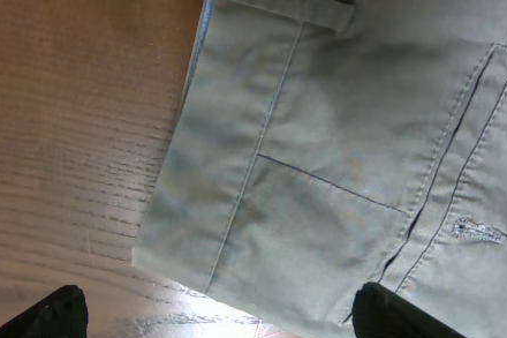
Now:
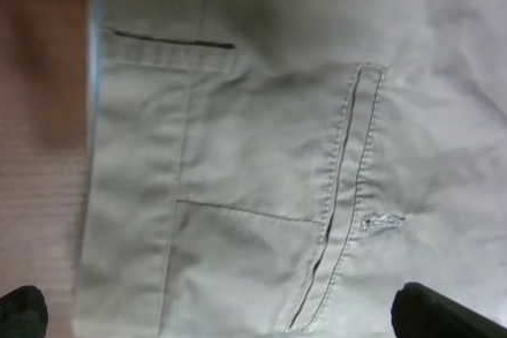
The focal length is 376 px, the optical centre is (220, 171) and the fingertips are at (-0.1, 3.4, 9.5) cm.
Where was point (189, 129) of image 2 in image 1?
[286, 84]
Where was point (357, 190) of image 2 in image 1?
[457, 189]
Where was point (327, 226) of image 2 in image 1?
[413, 220]
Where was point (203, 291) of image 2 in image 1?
[263, 253]
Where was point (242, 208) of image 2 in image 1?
[324, 177]
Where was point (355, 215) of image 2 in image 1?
[448, 215]
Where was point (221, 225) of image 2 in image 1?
[297, 190]
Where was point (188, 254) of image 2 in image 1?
[257, 211]
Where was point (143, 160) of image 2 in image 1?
[233, 107]
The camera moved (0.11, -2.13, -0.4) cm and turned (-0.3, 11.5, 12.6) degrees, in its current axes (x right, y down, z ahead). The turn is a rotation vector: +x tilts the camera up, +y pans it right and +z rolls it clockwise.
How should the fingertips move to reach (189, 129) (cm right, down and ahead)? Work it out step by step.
In image 1: (286, 84)
Lens distortion: small
Corrected for the turn = (286, 84) rotated by (0.3, -11.5, -12.6) degrees = (190, 79)
Disparity in y = 79 - 129 = -50 px
Pixels from centre = 79 - 171 = -92 px
Depth = (focal length * move down - pixels from centre * move ahead) / disparity = (376 * (-2.13) - (-92) * (-0.4)) / (-50) = (-800.88 - 36.8) / (-50) = -837.68 / (-50) = 16.8 cm
Right of the camera = (x - centre x) * depth / focal length = (189 - 220) * 16.8 / 376 = -1.4 cm
Down from the camera = (y - centre y) * depth / focal length = (129 - 171) * 16.8 / 376 = -1.9 cm
Offset = (right, down, depth) - fingertips = (-1.4, -1.9, 16.8) - (-0.1, 3.4, 9.5) = (-1.3, -5.3, 7.3) cm
Between the fingers? no
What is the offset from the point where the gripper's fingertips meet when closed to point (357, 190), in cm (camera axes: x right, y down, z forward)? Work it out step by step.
In image 1: (457, 189)
Lens distortion: small
Corrected for the turn = (457, 189) rotated by (0.3, -11.5, -12.6) degrees = (361, 146)
Disparity in y = 146 - 190 = -44 px
Pixels from centre = 146 - 171 = -25 px
Depth = (focal length * move down - pixels from centre * move ahead) / disparity = (376 * (-2.13) - (-25) * (-0.4)) / (-44) = (-800.88 - 10) / (-44) = -810.88 / (-44) = 18.4 cm
Right of the camera = (x - centre x) * depth / focal length = (357 - 220) * 18.4 / 376 = 6.7 cm
Down from the camera = (y - centre y) * depth / focal length = (190 - 171) * 18.4 / 376 = 0.9 cm
Offset = (right, down, depth) - fingertips = (6.7, 0.9, 18.4) - (-0.1, 3.4, 9.5) = (6.8, -2.5, 8.9) cm
Between the fingers? no
